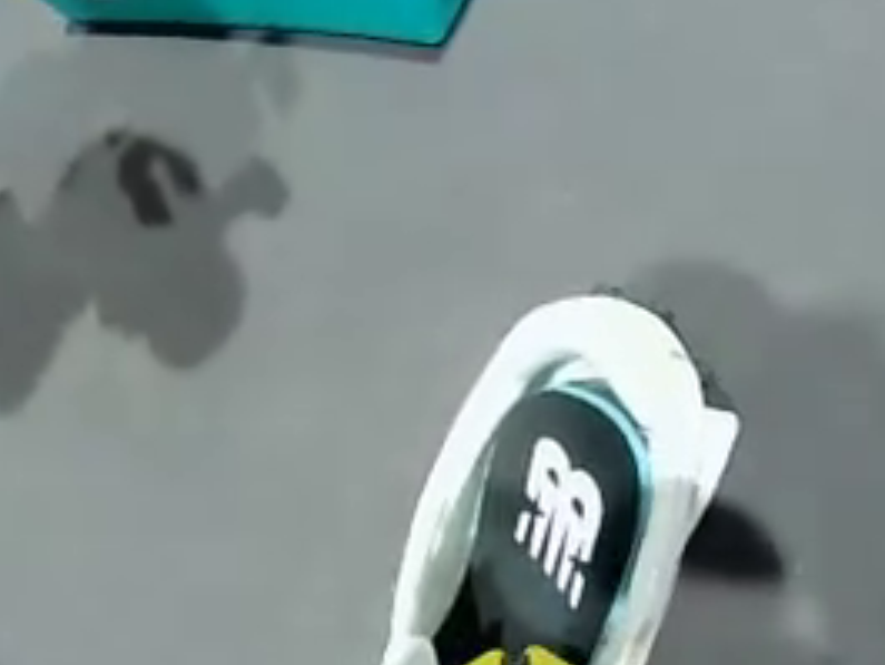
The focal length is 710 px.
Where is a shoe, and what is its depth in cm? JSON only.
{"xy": [586, 449], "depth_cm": 21.6}
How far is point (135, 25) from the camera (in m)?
0.419
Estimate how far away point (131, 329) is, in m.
0.369
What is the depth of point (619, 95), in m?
0.317
